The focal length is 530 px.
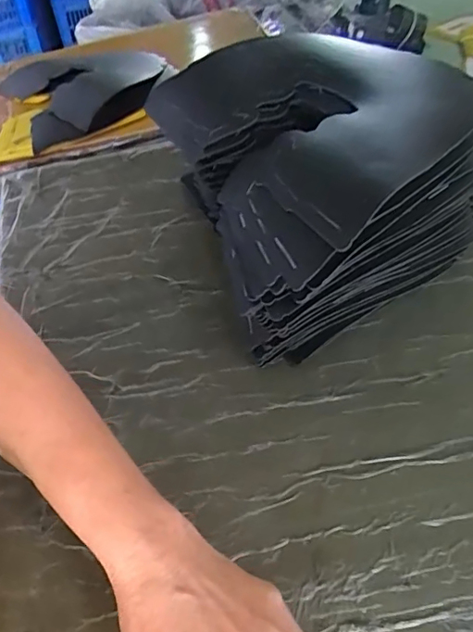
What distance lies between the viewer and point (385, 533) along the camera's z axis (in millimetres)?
332

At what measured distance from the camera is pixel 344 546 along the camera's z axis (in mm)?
325

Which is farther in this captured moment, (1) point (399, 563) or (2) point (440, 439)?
(2) point (440, 439)

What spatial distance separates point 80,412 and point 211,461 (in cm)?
12.0

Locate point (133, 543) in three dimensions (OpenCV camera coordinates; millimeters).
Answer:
(-51, 113, 245)

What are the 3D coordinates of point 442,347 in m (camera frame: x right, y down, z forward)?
(0.163, 0.028, 0.436)

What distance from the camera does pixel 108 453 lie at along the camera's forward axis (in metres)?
0.27

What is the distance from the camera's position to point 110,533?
0.808ft

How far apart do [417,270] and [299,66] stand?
19.0cm

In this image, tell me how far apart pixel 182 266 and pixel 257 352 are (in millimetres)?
130

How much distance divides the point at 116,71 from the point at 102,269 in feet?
1.29

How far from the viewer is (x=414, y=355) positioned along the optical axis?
432mm

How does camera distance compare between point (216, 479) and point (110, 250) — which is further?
point (110, 250)

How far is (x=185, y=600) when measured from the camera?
23.6 centimetres

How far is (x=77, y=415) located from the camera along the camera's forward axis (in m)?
0.28

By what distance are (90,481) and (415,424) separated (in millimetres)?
243

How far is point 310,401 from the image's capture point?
0.40 m

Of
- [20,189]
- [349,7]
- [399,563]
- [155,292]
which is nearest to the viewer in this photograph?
[399,563]

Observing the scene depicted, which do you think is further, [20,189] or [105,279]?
[20,189]

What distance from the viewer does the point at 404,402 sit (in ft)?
1.32

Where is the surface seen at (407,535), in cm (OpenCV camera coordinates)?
(10.9, 14.1, 33.2)

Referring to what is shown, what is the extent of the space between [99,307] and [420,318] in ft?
0.91

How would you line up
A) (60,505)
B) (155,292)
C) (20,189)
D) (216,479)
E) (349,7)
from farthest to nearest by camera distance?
1. (349,7)
2. (20,189)
3. (155,292)
4. (216,479)
5. (60,505)
